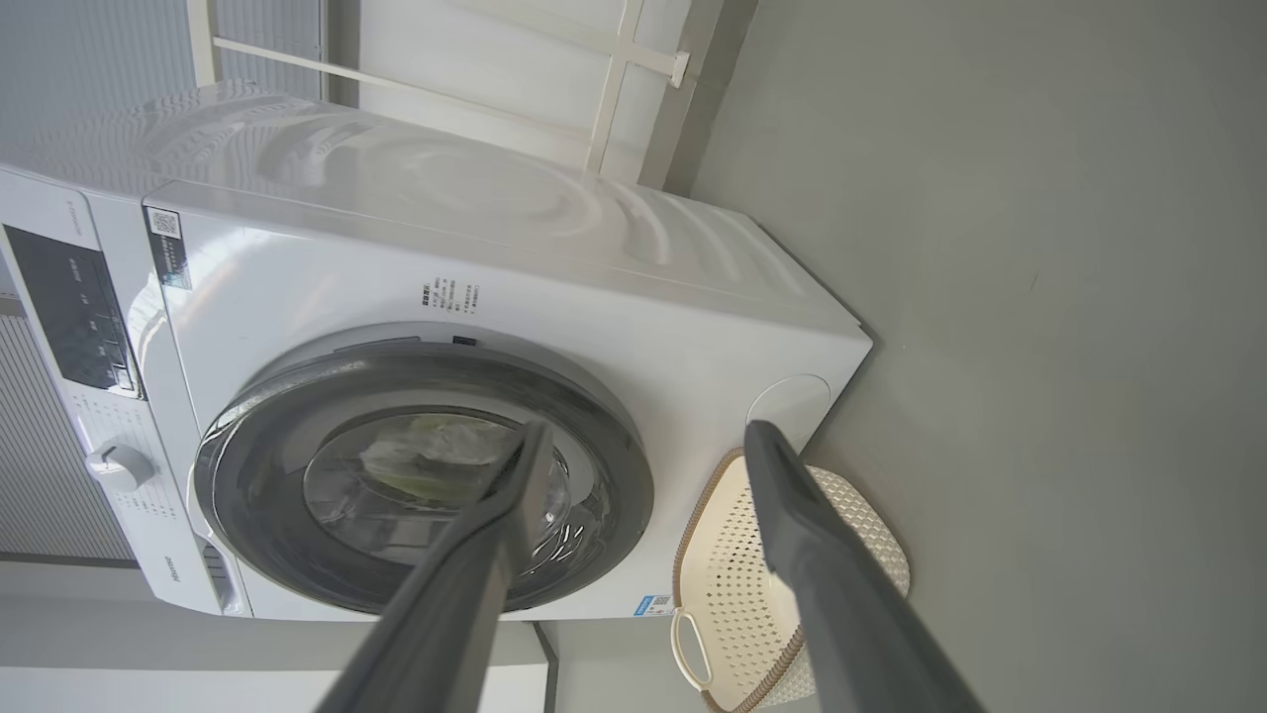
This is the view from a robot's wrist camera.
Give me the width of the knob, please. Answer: 1.9 in wide.
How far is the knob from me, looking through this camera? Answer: Estimated at 17.2 in.
